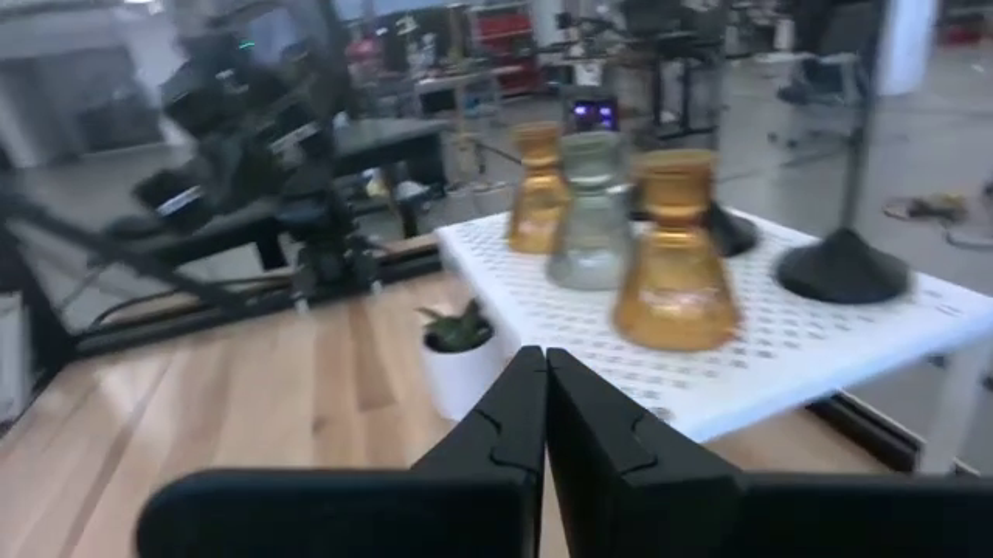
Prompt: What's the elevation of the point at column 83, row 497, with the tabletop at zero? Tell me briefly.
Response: Its height is 0.000 m.

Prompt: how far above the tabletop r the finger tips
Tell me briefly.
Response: I'd estimate 0.244 m.

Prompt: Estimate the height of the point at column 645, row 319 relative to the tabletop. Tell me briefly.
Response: Its height is 0.169 m.

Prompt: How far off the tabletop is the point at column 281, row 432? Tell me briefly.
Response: It's 0.000 m up.

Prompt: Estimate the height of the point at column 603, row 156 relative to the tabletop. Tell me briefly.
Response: It's 0.233 m up.

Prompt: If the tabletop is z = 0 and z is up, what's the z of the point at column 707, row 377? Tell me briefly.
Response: It's 0.157 m up.

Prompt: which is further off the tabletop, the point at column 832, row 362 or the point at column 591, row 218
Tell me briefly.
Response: It's the point at column 591, row 218.

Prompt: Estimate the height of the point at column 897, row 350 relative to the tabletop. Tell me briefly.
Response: Its height is 0.155 m.

